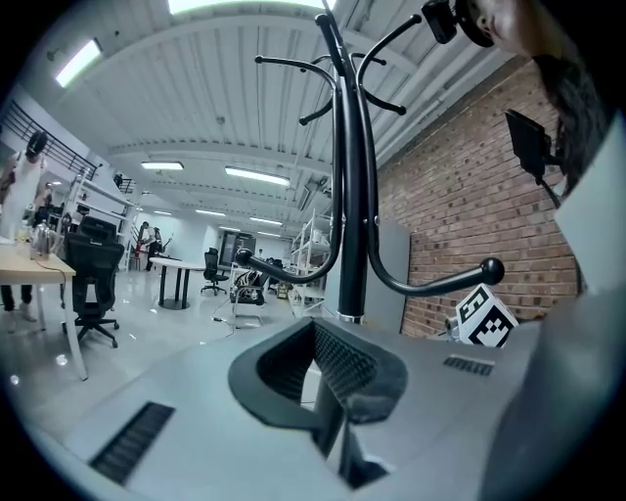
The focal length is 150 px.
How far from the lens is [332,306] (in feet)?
4.075

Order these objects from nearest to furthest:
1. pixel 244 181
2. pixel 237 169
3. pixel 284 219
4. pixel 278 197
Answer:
pixel 237 169, pixel 244 181, pixel 278 197, pixel 284 219

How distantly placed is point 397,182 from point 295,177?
232.5 centimetres

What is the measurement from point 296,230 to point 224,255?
9.318ft

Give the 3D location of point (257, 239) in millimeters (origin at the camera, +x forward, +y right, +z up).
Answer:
(5486, -2108, 380)

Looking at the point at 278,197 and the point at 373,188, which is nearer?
the point at 373,188

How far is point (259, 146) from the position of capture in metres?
2.197

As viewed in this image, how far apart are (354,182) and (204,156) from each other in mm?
3471

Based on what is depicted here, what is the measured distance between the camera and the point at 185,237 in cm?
422.1

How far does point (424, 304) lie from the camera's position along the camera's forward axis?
96.2cm

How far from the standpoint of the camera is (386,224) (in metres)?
1.112

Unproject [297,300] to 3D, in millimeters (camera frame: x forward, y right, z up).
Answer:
(3474, -356, -1266)

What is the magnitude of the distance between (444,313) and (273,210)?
16.138ft

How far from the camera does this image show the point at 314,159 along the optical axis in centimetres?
247.6

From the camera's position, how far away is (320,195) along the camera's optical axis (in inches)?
127.55

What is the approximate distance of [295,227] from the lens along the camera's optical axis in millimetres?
5065

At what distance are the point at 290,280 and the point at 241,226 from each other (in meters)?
5.424

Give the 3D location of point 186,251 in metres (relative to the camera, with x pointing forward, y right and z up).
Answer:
(4.229, -4.389, -0.101)

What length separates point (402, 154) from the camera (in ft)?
4.614

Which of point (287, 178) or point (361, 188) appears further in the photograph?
point (287, 178)

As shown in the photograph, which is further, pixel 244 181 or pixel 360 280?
pixel 244 181

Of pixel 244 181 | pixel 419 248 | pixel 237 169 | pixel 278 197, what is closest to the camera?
pixel 419 248

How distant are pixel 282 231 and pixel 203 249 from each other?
2.837 meters
